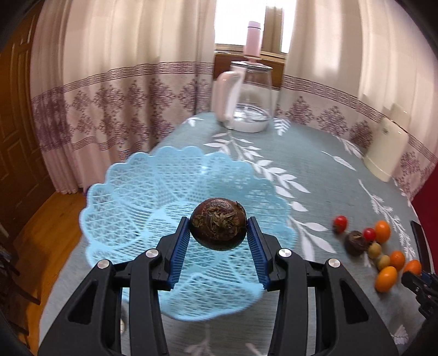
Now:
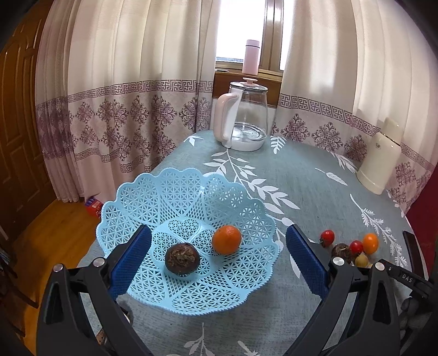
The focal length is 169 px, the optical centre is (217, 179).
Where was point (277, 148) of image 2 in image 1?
[281, 130]
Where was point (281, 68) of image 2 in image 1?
[283, 50]
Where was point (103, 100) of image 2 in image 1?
[99, 87]
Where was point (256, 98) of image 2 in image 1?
[259, 79]
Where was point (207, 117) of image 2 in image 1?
[207, 99]
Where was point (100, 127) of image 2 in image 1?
[97, 115]
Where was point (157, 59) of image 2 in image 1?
[154, 42]
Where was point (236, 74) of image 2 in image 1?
[237, 55]
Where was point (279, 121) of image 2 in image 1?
[283, 103]
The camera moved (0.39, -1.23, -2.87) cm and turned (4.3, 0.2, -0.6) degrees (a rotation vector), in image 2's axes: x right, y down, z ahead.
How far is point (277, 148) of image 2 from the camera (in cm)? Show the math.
Same point in image 1: (281, 130)
Lens distortion: too large to triangulate
Depth: about 51.4 cm
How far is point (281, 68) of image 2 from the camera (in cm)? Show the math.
Same point in image 1: (283, 50)
Lens distortion: too large to triangulate
Depth: about 61.6 cm
